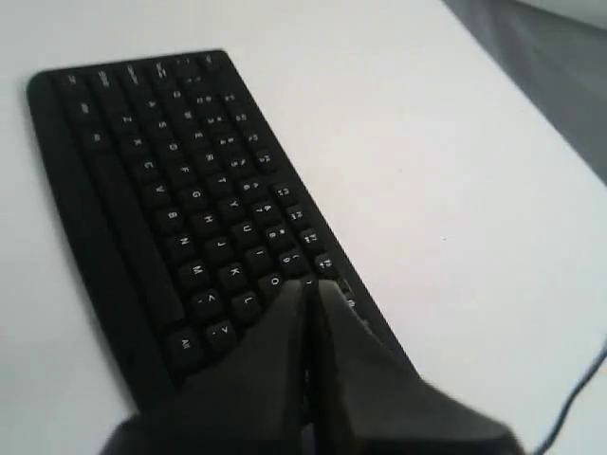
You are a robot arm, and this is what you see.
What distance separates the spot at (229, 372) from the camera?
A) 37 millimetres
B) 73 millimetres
B
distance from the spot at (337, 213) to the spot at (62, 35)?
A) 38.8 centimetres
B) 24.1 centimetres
B
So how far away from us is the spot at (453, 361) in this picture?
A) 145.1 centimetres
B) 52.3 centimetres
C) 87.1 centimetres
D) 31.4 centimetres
D
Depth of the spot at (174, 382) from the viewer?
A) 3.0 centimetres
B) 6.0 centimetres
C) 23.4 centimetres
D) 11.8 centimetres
C
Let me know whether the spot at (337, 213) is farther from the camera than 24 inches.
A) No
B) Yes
A
